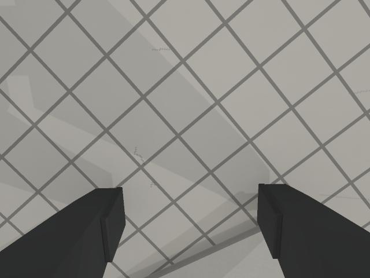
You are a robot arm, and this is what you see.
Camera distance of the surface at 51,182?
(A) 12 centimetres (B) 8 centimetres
A
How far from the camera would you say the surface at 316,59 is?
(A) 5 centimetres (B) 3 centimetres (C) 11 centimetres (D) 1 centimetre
C
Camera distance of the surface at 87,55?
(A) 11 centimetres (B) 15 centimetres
A
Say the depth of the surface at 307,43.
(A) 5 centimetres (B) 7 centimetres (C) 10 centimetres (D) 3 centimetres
C
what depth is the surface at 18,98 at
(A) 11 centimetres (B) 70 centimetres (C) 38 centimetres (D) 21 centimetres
A
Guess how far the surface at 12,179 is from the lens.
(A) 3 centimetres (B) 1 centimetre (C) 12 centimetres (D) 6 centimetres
C
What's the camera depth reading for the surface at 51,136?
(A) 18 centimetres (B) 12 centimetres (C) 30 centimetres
B
